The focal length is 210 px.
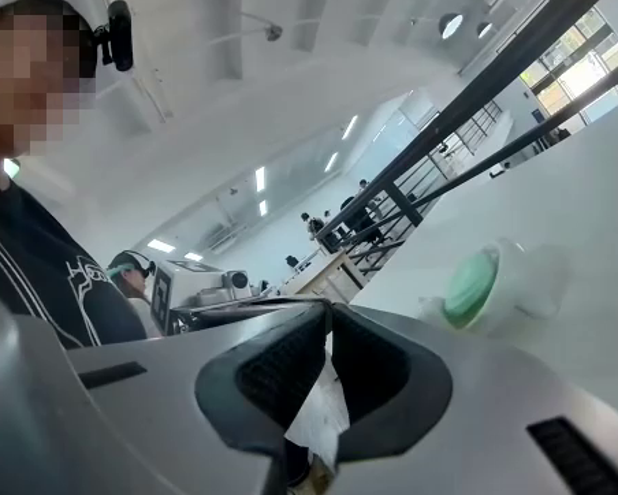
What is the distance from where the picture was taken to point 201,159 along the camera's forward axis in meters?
2.77

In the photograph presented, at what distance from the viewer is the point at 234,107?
2.87 m

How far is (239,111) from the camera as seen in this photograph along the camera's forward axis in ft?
9.52

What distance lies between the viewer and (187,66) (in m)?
2.09

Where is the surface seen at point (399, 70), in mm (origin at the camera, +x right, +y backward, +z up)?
(2359, -3867, 4612)

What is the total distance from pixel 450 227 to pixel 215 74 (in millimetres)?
3931

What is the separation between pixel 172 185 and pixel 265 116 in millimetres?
1856

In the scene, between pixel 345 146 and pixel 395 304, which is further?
pixel 345 146

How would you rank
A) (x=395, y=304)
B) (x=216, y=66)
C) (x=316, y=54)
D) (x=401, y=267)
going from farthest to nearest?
(x=316, y=54) > (x=216, y=66) > (x=401, y=267) > (x=395, y=304)

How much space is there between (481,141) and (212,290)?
23.067 ft

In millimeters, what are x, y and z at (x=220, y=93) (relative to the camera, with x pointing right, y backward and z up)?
(-1574, -2777, 2511)

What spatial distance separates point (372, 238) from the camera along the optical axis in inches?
162.21

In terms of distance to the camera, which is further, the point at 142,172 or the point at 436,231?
the point at 142,172

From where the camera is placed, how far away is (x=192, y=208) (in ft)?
9.33

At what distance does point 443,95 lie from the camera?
456.6cm

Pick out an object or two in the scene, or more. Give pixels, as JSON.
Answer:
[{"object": "soap", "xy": [475, 287]}]

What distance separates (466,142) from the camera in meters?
4.15

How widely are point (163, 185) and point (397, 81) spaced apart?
5585 millimetres
